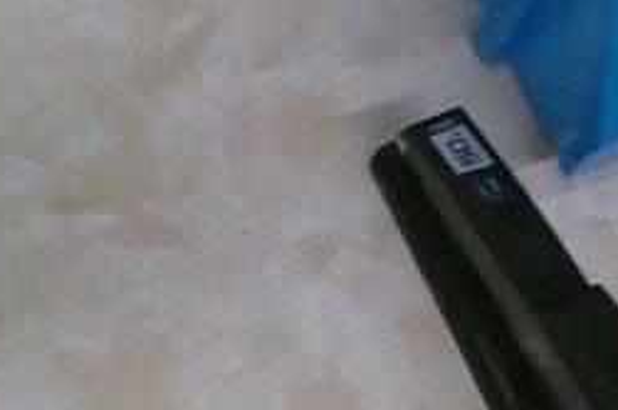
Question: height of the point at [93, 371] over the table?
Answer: ~0.0 centimetres.

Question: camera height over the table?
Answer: ~34.6 centimetres.

